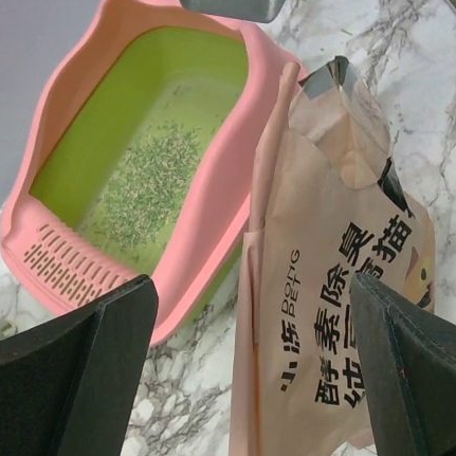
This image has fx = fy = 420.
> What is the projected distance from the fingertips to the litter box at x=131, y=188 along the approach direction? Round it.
0.31 m
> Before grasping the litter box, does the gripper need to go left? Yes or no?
Yes
